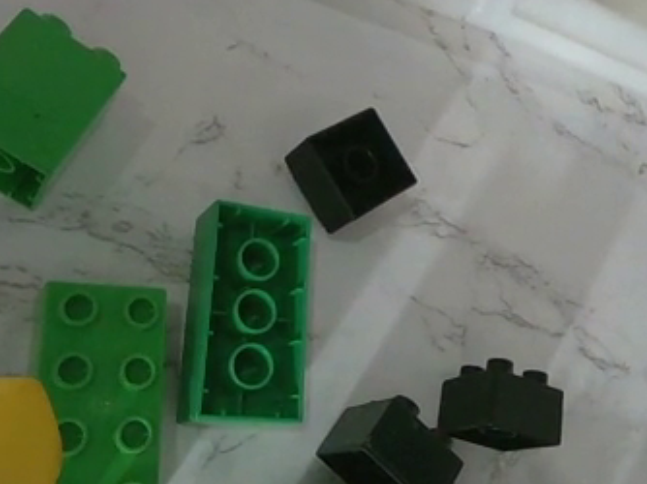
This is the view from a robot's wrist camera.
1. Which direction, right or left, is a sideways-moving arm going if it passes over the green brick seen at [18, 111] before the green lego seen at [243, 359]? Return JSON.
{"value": "right"}
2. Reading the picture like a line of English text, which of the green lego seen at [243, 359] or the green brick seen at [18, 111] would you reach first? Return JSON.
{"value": "the green brick"}
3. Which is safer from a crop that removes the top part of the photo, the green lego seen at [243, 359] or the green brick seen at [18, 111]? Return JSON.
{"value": "the green lego"}
